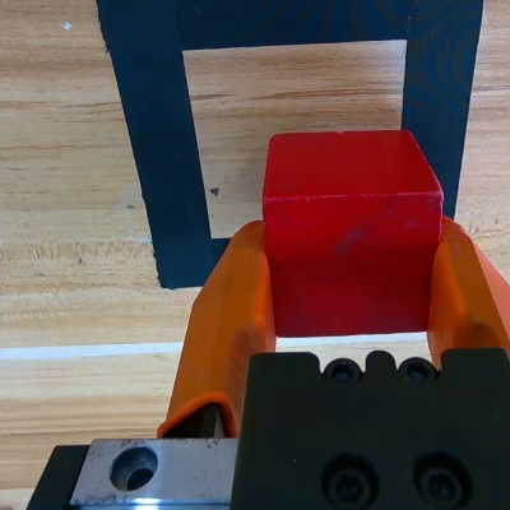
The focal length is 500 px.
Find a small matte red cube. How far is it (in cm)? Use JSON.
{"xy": [351, 198], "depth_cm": 10.8}
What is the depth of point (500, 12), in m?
0.136
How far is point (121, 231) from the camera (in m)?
0.168
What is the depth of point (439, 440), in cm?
6.6
